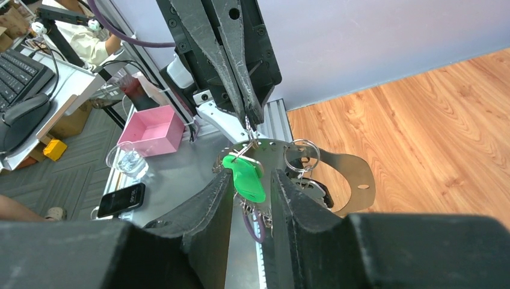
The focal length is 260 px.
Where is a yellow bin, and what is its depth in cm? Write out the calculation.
Pixel: (53, 150)
Edge pixels: (49, 157), (61, 141)
Apparent span = √((61 − 49)² + (157 − 141)²) = 20 px
Real span ≈ 18.0 cm
Depth = focal length × real span / apparent span = 260 × 18.0 / 20 = 234.0 cm
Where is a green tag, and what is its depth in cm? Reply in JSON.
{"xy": [246, 171], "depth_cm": 15.5}
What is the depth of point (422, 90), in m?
0.66
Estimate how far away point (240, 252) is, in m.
0.55
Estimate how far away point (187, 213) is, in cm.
8.3
